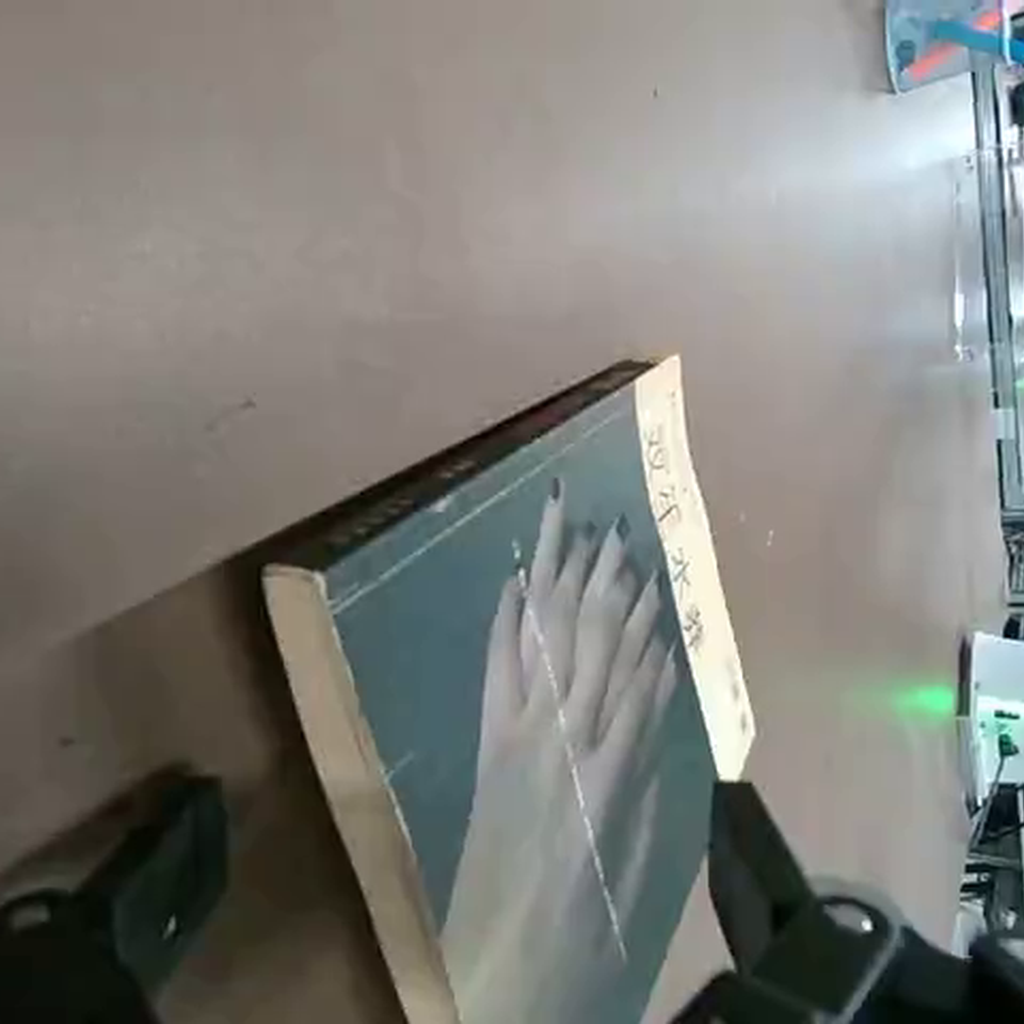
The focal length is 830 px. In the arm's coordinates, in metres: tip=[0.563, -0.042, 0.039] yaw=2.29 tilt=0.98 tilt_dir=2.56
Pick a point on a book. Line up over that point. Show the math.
Book: at (504, 634)
Going straight down, the gripper lands at: (444, 787)
Gap right in the image ≈ 0.025 m
Gap up in the image ≈ 0.029 m
Image right, in the arm's axes = (cos(yaw), sin(yaw)) = (cos(2.29), sin(2.29)) = (-0.659, 0.752)
Image up, in the arm's axes = (-sin(yaw), cos(yaw)) = (-0.752, -0.659)
Move = gap right * image right + gap up * image up = 0.025 * (-0.659, 0.752) + 0.029 * (-0.752, -0.659) = (-0.038, 0.000) m
Goal = tip + move = (0.563, -0.042) + (-0.038, 0.000) = (0.525, -0.042) m
Length of the move = sqrt((-0.038)^2 + 0.000^2) = 0.038 m
Lined up before the move (within 0.02 m)? 0.038 >= 0.02, so no
